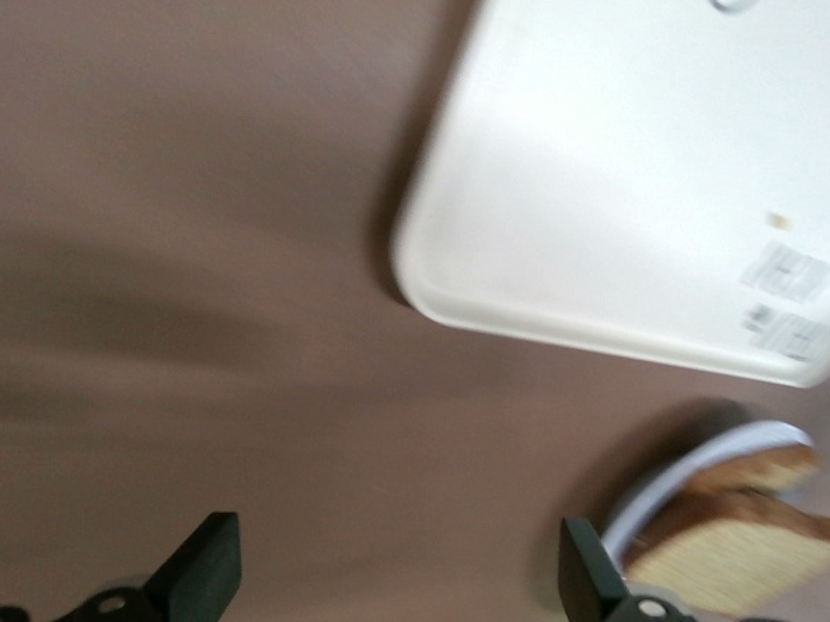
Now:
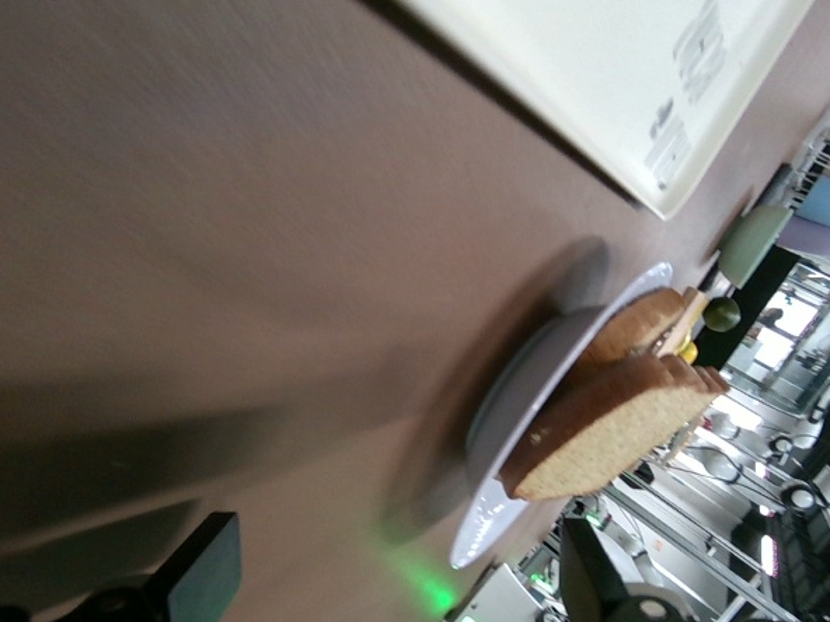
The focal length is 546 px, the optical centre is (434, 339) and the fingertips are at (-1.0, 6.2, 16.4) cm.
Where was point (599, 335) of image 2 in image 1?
[698, 475]
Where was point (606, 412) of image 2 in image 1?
[690, 532]
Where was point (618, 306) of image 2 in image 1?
[723, 454]
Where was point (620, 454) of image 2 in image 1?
[735, 578]
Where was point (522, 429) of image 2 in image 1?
[623, 533]
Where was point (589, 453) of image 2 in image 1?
[694, 567]
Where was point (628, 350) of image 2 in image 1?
[721, 490]
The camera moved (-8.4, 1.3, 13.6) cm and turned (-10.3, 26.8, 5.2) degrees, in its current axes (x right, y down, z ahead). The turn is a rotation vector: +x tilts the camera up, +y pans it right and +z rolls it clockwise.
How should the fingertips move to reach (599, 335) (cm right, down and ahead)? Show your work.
Same point in image 1: (698, 475)
Lens distortion: small
With the camera's turn undone = (698, 475) rotated by (10.3, -26.8, -5.2) degrees = (427, 354)
Shift in x = 427 - 599 = -172 px
Pixels from centre = 427 - 434 = -7 px
Depth = (focal length * move right - pixels from centre * move ahead) / shift = (546 * (-8.4) - (-7) * 13.6) / (-172) = (-4586.4 - (-95.2)) / (-172) = -4491.2 / (-172) = 26.1 cm
Right of the camera = (x - centre x) * depth / focal length = (599 - 434) * 26.1 / 546 = 7.9 cm
Down from the camera = (y - centre y) * depth / focal length = (335 - 339) * 26.1 / 546 = -0.2 cm
From the fingertips = (right, down, depth) - fingertips = (7.9, -0.2, 26.1) - (-1.0, 6.2, 16.4) = (8.9, -6.4, 9.7) cm
Would closing now pinch that exact spot? no
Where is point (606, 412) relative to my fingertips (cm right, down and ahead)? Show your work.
Same point in image 1: (690, 532)
Lens distortion: small
With the camera's turn undone = (690, 532) rotated by (10.3, -26.8, -5.2) degrees = (423, 403)
Shift in x = 423 - 606 = -183 px
Pixels from centre = 423 - 434 = -11 px
Depth = (focal length * move right - pixels from centre * move ahead) / shift = (546 * (-8.4) - (-11) * 13.6) / (-183) = (-4586.4 - (-149.6)) / (-183) = -4436.8 / (-183) = 24.2 cm
Right of the camera = (x - centre x) * depth / focal length = (606 - 434) * 24.2 / 546 = 7.6 cm
Down from the camera = (y - centre y) * depth / focal length = (412 - 339) * 24.2 / 546 = 3.2 cm
From the fingertips = (right, down, depth) - fingertips = (7.6, 3.2, 24.2) - (-1.0, 6.2, 16.4) = (8.6, -3.0, 7.8) cm
Would closing now pinch that exact spot? no
